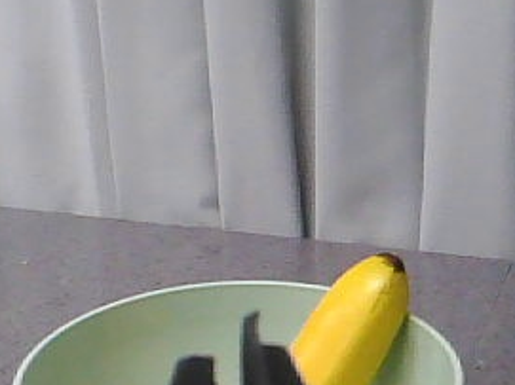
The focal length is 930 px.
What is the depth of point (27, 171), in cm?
100.0
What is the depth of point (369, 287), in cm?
45.3
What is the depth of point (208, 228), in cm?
91.9
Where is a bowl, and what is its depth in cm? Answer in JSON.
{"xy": [92, 384], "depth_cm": 47.1}
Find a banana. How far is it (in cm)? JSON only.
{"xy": [344, 340], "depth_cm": 44.5}
